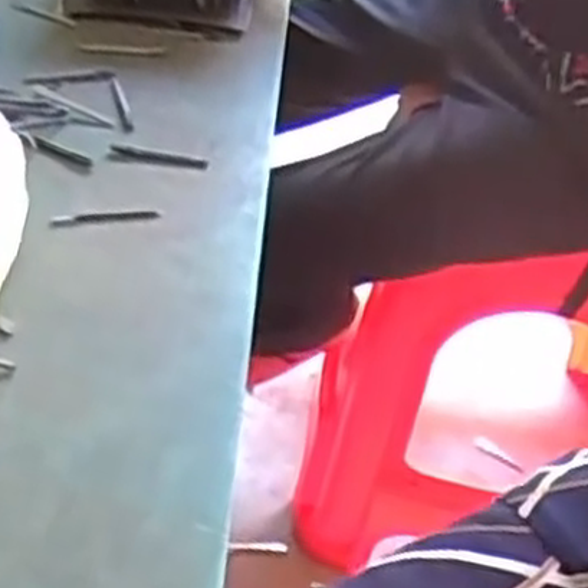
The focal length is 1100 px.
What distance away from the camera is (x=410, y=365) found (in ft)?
3.438

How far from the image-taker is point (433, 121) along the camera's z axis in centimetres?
92.0

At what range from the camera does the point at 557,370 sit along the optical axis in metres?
1.574

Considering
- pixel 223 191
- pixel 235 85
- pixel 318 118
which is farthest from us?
pixel 318 118

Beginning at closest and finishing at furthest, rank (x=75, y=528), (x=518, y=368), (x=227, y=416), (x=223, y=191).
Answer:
1. (x=75, y=528)
2. (x=227, y=416)
3. (x=223, y=191)
4. (x=518, y=368)

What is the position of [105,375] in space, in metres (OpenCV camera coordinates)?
(-0.101, 0.044, 0.586)

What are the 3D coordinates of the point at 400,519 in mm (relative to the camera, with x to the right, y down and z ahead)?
(111, 238, 1182)

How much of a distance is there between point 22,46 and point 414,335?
1.420 ft

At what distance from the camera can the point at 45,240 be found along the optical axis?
0.667 m

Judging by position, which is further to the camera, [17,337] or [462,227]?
[462,227]

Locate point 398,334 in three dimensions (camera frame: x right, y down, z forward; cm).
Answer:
(9.7, 3.7, 103.1)

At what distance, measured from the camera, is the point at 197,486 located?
0.532 m

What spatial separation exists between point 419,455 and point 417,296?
19.83 inches

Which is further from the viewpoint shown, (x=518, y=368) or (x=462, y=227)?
(x=518, y=368)

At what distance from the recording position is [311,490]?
130.7cm

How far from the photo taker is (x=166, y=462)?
1.781ft

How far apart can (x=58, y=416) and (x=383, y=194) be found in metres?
0.408

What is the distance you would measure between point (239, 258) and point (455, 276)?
0.312 m

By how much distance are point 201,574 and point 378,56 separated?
76.7 centimetres

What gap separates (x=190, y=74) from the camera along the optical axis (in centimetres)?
84.0

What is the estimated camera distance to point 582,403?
62.25 inches

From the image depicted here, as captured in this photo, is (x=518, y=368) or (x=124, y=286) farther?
(x=518, y=368)

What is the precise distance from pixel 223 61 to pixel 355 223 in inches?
6.58
